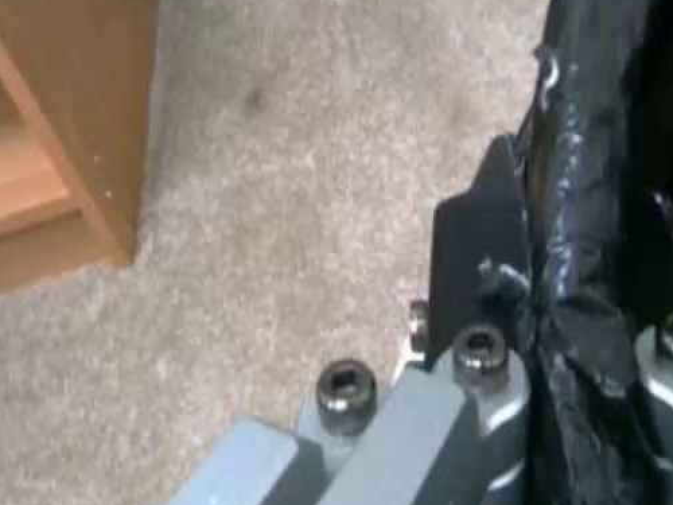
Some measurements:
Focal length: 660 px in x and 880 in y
What's the depth to point (672,501), in cm? Digits only.
9.3
What's the depth to point (423,103), in cm? Digits only.
54.9
What's the depth to point (580,123), in cm? Digits only.
10.6
What's the depth to point (182,18), in cm? Digits only.
69.8
What's the depth to point (190,68), in cm? Digits only.
65.3
What's the depth to point (39,330), in cm? Digits only.
53.2
Let me check the distance from point (672,501) to point (190,68). Answer in cm. Digits only.
61.2
